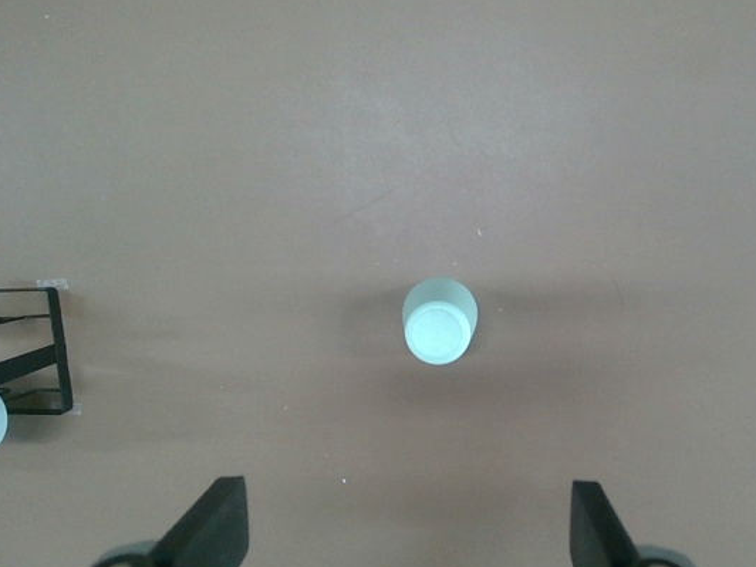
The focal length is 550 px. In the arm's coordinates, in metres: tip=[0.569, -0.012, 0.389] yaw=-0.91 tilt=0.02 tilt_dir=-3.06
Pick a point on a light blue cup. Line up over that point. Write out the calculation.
Light blue cup: at (439, 306)
Going straight down, the gripper lands at: (439, 315)
Error right in the image ≈ 0.001 m
Error up in the image ≈ 0.007 m
Image right, in the arm's axes = (cos(yaw), sin(yaw)) = (cos(-0.91), sin(-0.91)) = (0.614, -0.790)
Image up, in the arm's axes = (-sin(yaw), cos(yaw)) = (0.790, 0.614)
Move = error right × image right + error up × image up = 0.001 × (0.614, -0.790) + 0.007 × (0.790, 0.614) = (0.006, 0.004) m
New position = tip + move = (0.569, -0.012) + (0.006, 0.004) = (0.575, -0.008) m
Length of the move = √(0.006² + 0.004²) = 0.007 m
Lined up to begin with (within 0.02 m)? 0.007 < 0.02, so yes
